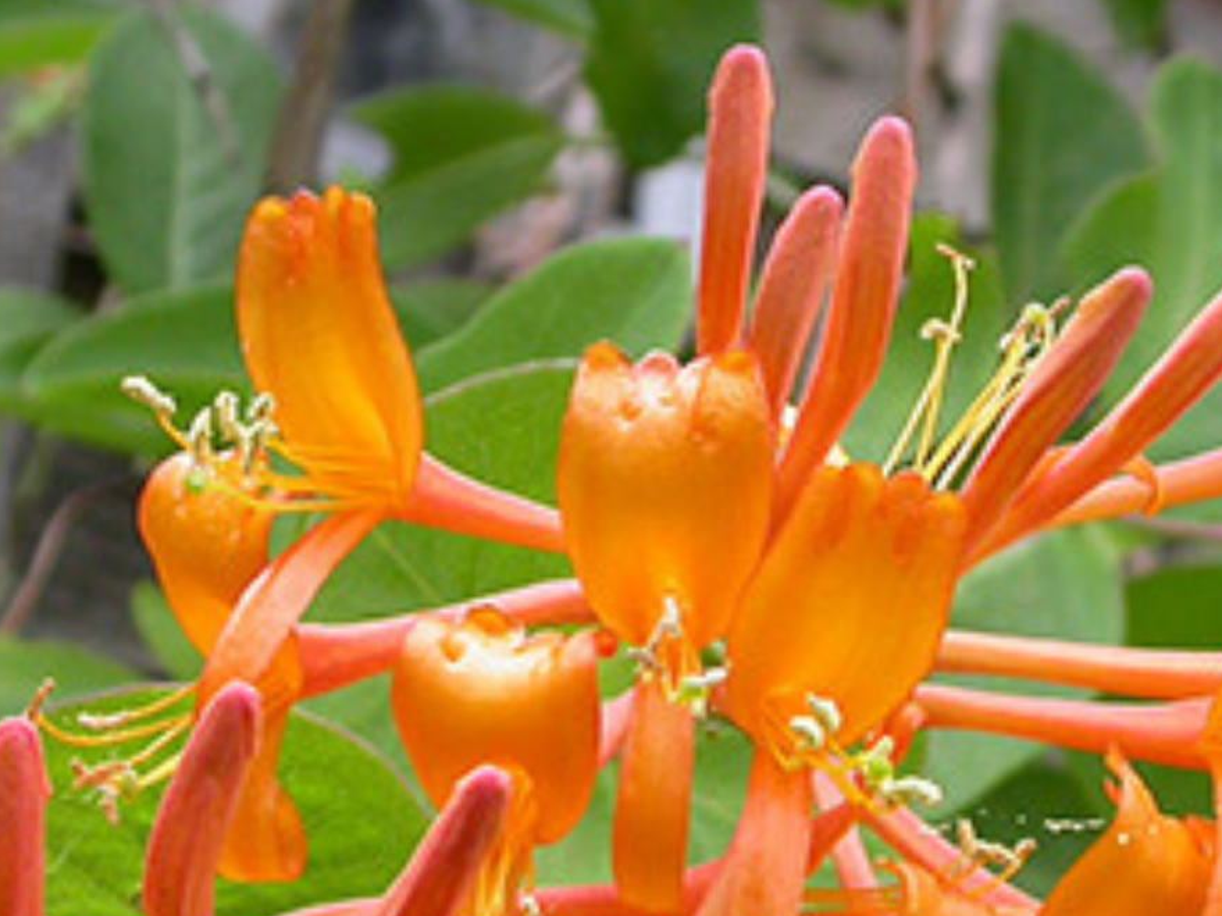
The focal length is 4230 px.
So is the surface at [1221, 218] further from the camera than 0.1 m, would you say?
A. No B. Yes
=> B. Yes
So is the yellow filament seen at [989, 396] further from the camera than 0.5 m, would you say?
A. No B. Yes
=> A. No
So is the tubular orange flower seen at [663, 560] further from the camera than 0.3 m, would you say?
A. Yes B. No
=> B. No
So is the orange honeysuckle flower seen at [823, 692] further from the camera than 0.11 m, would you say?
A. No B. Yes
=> B. Yes
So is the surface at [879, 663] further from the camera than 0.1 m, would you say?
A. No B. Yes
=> B. Yes
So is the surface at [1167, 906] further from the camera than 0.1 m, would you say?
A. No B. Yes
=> B. Yes
